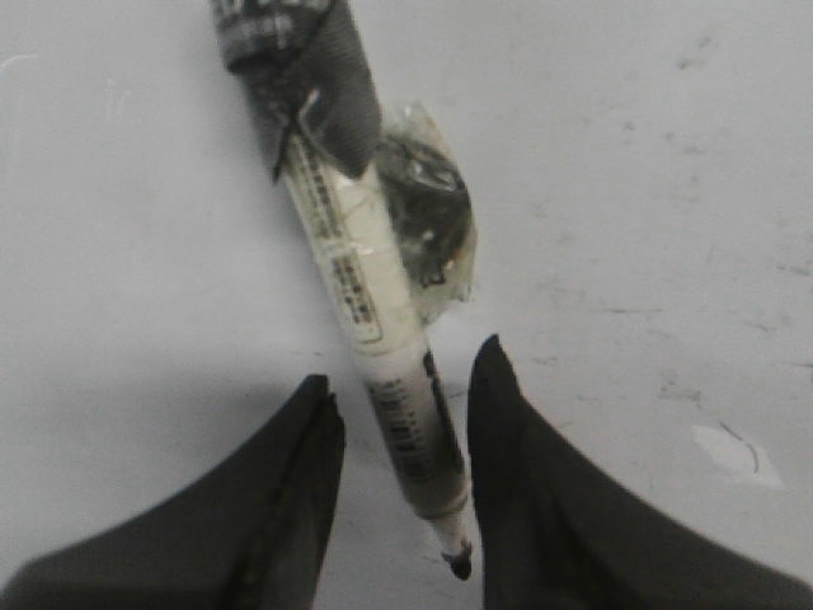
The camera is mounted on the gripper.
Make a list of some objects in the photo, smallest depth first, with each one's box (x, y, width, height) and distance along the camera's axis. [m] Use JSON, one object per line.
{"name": "white marker pen", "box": [283, 136, 188, 441], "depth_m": 0.106}
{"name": "clear plastic piece", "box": [375, 103, 101, 221], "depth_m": 0.117}

